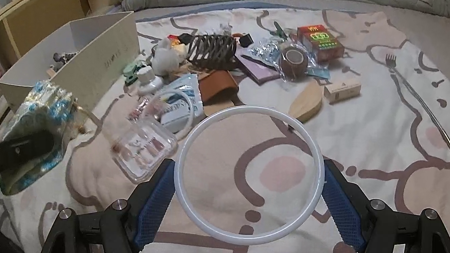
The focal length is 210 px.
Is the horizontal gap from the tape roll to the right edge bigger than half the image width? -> no
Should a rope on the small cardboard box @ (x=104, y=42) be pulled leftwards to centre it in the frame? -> no
